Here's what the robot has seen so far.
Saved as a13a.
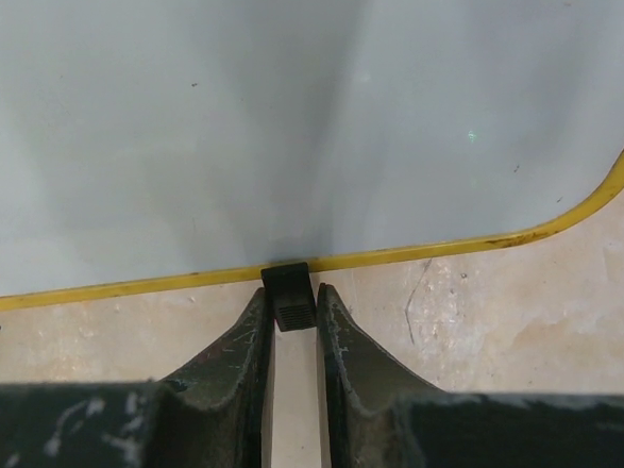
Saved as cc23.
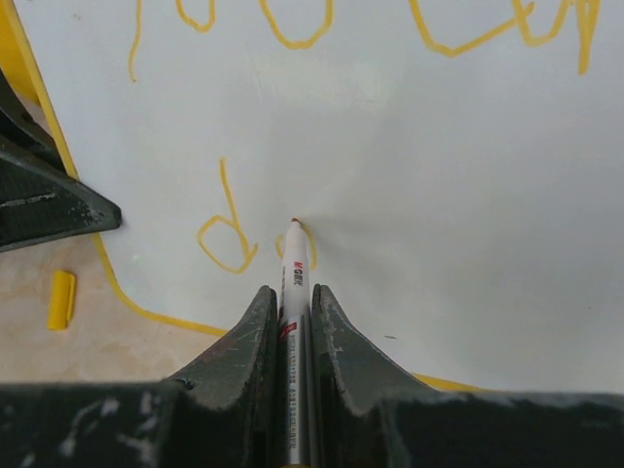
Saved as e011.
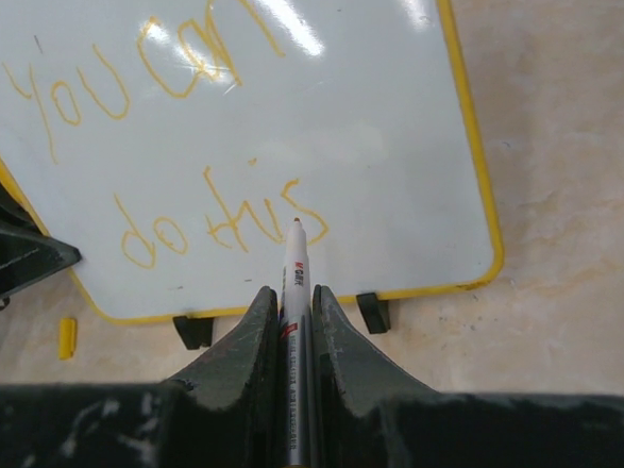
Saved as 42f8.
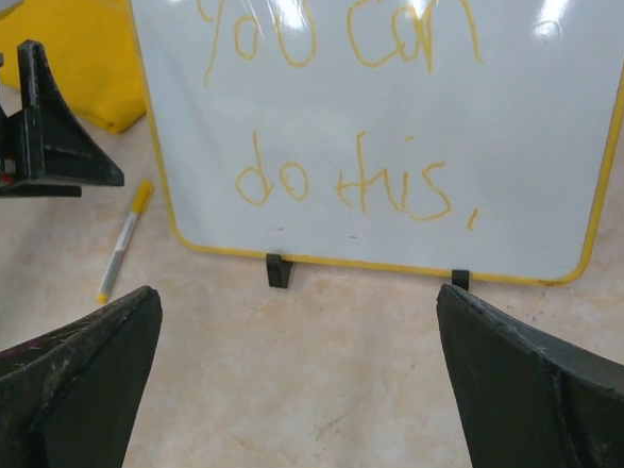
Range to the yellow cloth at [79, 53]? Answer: About 58.6 centimeters.
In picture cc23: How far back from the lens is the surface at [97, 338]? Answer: It's 31.4 centimeters away.
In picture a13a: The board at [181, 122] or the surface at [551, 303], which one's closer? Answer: Closer: the board at [181, 122]
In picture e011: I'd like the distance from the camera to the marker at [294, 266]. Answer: Roughly 16.1 centimeters.
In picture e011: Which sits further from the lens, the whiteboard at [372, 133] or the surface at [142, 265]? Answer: The surface at [142, 265] sits farther back.
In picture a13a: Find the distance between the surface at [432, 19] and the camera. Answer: Its depth is about 7.4 centimeters.
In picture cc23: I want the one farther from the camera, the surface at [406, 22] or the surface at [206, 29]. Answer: The surface at [206, 29], by depth.
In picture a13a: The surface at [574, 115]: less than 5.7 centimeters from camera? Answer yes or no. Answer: no
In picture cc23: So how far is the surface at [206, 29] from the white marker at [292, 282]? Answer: Just about 10.1 centimeters.
